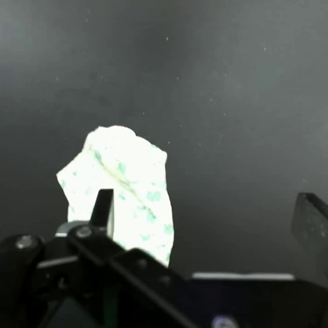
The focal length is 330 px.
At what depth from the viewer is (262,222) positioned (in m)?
0.501

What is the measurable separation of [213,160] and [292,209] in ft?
0.449

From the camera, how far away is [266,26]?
1.649ft

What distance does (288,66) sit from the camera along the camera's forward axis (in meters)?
0.505

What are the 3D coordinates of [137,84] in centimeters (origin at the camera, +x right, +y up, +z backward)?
(-3.9, 11.7, -49.0)

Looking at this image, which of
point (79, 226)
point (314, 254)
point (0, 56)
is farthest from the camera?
point (0, 56)

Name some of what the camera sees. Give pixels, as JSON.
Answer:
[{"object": "cloth", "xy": [127, 191]}]

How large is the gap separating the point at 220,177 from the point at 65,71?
277 mm

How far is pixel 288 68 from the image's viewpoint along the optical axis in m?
0.505

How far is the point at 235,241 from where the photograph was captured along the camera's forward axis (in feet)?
1.635

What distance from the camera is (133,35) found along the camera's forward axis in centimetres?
49.0

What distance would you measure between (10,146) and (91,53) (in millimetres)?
180

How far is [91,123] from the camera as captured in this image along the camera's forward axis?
19.07 inches

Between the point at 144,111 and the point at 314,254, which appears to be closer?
the point at 314,254

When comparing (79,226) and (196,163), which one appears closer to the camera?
(79,226)

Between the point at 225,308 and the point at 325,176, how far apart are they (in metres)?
0.487

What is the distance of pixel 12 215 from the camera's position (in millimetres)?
476

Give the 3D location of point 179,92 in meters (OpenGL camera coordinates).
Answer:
(0.021, 0.105, -0.494)
